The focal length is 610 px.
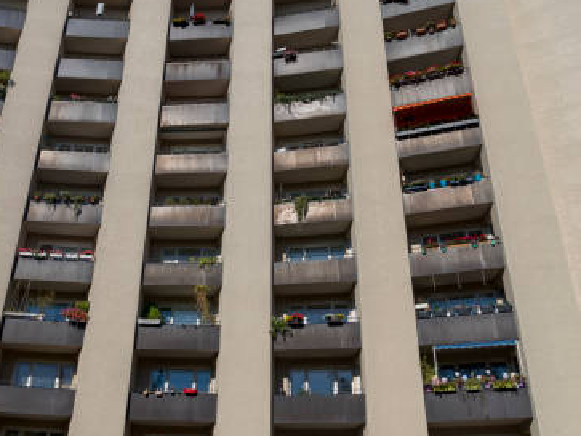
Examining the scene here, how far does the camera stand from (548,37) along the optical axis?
32.6m

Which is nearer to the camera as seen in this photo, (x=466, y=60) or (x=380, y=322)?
(x=380, y=322)

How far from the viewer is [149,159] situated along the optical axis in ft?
101

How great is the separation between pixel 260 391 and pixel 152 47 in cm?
2050

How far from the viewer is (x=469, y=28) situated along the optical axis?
108ft

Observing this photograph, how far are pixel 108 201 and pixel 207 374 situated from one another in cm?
958

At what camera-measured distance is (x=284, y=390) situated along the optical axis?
27.0m

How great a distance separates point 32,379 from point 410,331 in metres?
16.5

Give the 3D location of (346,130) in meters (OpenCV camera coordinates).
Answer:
(2.79, -4.45, 31.77)

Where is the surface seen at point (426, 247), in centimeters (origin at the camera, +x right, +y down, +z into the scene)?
(602, 131, 2865)

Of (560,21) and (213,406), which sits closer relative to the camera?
(213,406)

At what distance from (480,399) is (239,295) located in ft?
33.9

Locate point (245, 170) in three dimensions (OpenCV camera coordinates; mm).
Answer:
(-2266, -2362, 30596)

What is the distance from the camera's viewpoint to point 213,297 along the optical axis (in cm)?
2894

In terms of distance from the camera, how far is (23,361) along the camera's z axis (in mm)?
26646

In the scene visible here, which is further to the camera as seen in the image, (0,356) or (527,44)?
(527,44)

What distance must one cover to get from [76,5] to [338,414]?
2909cm

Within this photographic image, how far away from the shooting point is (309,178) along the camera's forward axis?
3196cm

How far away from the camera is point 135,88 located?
1297 inches

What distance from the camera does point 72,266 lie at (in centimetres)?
2774

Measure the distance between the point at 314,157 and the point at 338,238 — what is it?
4.16 m
